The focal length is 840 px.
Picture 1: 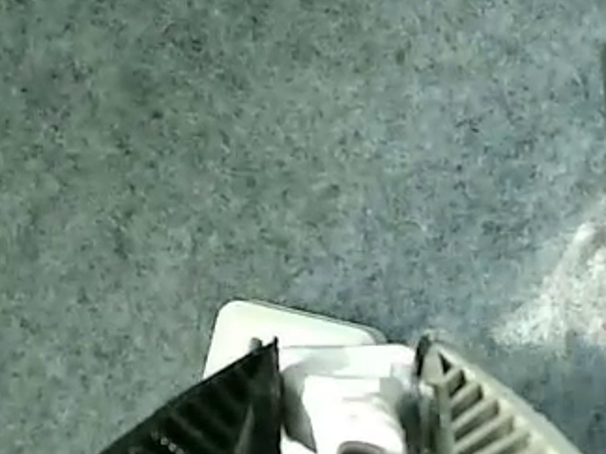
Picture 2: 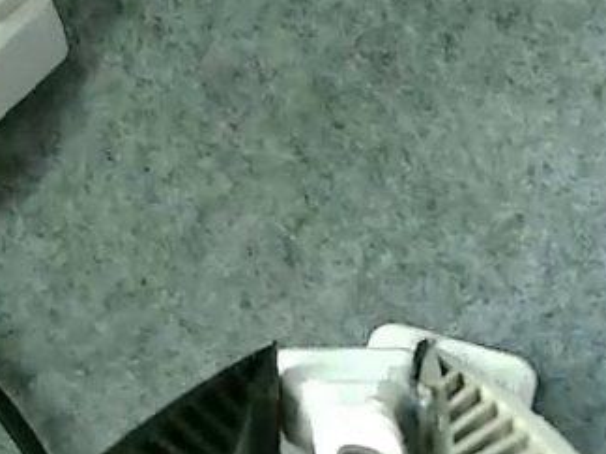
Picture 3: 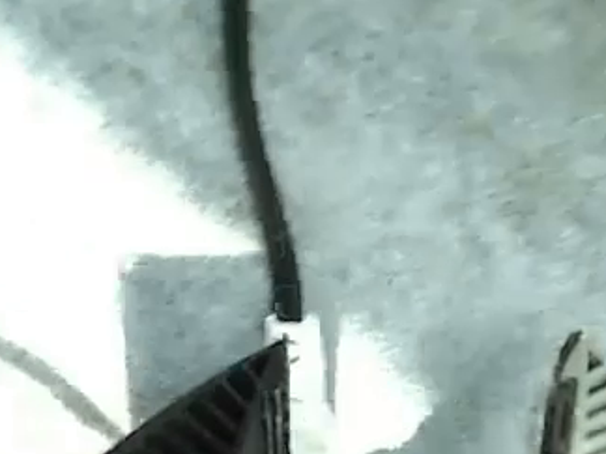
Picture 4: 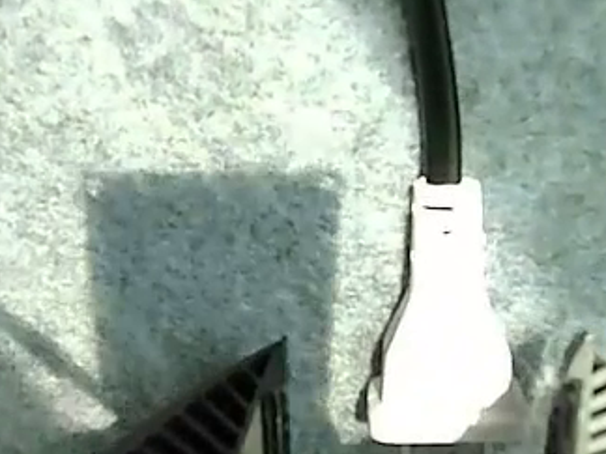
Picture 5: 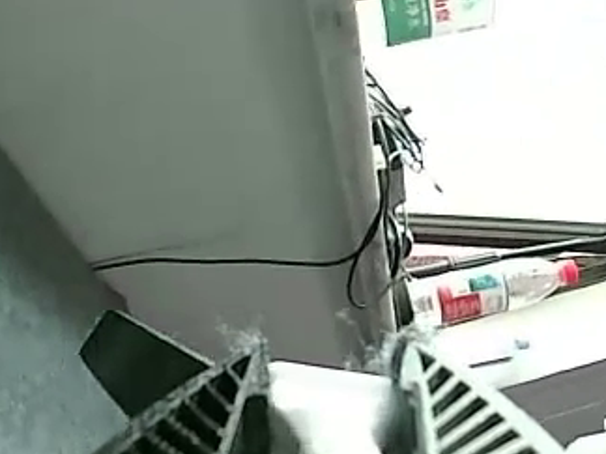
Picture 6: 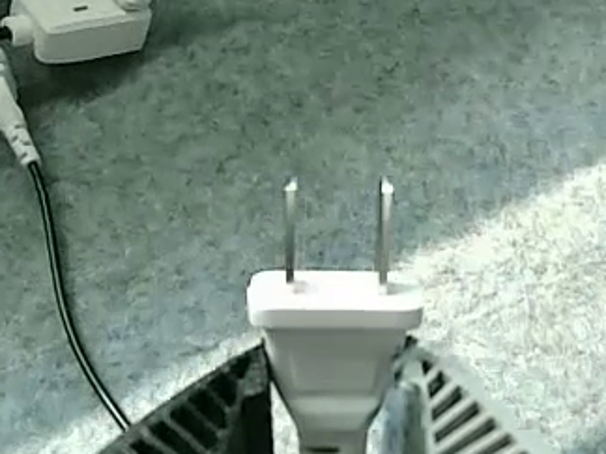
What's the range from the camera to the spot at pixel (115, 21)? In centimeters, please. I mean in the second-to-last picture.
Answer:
About 54.3 centimetres.
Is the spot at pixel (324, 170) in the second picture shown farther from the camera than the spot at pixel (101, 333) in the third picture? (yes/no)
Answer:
Yes.
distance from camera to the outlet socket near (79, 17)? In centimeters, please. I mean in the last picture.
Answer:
About 33.1 centimetres.
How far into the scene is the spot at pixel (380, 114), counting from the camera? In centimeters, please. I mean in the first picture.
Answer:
About 16.5 centimetres.
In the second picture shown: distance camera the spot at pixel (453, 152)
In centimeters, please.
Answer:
About 16.7 centimetres.
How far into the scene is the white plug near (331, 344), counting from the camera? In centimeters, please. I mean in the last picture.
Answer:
About 11.9 centimetres.
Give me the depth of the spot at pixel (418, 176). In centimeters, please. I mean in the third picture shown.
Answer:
About 13.6 centimetres.
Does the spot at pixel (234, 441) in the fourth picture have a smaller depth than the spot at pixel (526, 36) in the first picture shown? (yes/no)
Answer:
Yes.
